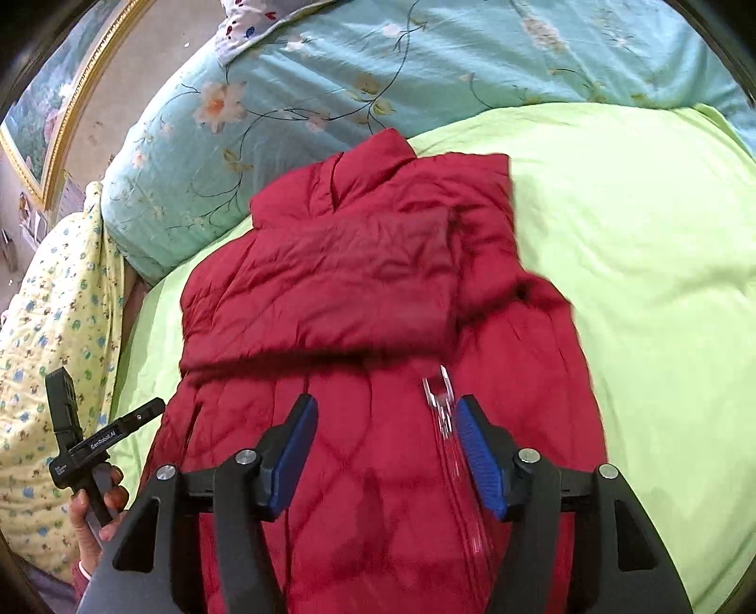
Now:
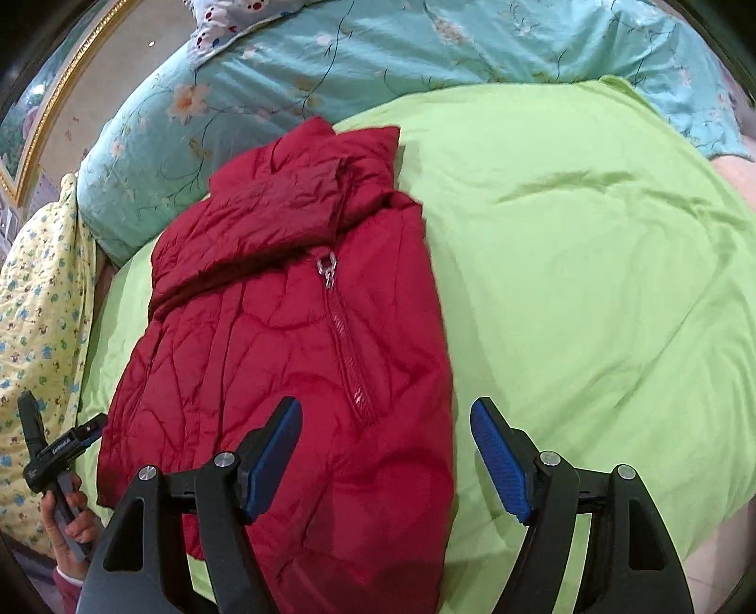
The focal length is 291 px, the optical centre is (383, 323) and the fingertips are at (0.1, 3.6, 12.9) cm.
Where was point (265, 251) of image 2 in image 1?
[340, 351]
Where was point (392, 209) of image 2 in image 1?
[533, 307]
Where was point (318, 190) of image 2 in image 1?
[418, 258]
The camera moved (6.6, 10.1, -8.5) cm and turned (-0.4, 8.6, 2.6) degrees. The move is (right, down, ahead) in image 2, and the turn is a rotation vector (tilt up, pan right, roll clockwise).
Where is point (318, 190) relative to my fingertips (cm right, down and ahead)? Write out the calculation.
In image 1: (418, 258)
Lens distortion: too large to triangulate
Depth ~ 30.2 cm
Right of the camera ~ -7.4 cm
Down from the camera ~ -15.2 cm
From the fingertips = (right, down, depth) - fingertips = (-7.4, -15.2, 30.2) - (0.1, 3.6, 12.9) = (-7.5, -18.8, 17.3) cm
Between the fingers? no
